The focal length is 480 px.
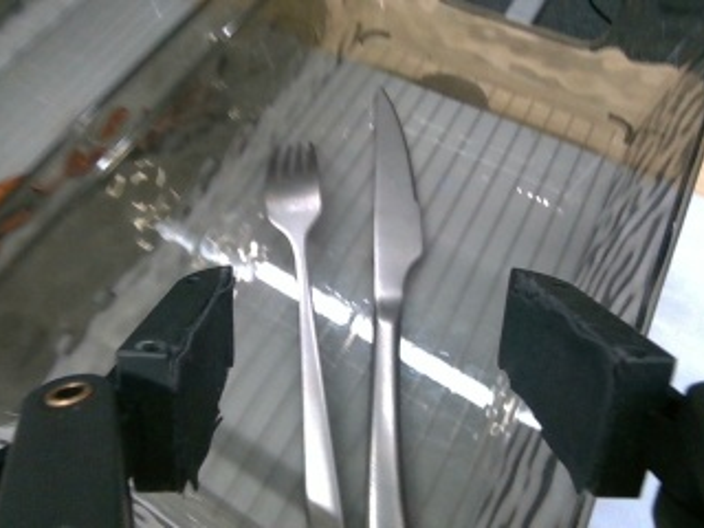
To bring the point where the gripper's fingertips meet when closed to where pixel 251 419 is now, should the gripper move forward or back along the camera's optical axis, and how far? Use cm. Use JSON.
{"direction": "forward", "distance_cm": 6.7}

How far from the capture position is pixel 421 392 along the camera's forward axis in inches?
7.35

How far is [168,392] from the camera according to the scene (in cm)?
6.8

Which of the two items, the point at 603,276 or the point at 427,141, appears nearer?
the point at 603,276

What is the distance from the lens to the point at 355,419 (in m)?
0.181

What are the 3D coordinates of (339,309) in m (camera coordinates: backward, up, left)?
(-0.198, -0.019, 0.005)

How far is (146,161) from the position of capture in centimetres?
18.1

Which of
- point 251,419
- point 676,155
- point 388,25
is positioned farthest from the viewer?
point 388,25

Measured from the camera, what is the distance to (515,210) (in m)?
0.221

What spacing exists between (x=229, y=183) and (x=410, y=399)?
0.411ft

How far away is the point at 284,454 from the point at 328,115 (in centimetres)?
16.1

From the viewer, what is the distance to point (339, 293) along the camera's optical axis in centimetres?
20.1

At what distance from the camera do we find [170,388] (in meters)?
0.068

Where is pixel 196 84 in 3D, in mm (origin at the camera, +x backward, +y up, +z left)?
(-185, 71, 61)

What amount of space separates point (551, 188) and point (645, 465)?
0.171 m

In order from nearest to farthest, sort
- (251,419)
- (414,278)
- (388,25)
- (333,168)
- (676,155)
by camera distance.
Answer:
(676,155), (251,419), (414,278), (333,168), (388,25)

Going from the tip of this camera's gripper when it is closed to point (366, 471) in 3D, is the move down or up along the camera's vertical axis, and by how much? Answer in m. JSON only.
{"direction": "down", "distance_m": 0.068}

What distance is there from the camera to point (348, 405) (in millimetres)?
182

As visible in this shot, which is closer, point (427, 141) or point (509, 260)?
point (509, 260)

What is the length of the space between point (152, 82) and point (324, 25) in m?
0.120

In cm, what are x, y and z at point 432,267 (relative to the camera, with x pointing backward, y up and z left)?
(-20.8, -0.1, -3.4)

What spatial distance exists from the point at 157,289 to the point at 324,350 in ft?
0.251

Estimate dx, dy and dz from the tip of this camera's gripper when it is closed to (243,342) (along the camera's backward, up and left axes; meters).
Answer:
(-0.079, -0.025, 0.046)

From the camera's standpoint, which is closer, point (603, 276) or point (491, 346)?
point (603, 276)

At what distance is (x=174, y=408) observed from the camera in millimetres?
69

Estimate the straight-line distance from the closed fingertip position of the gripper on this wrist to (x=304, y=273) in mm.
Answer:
92

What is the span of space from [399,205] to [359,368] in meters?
0.077
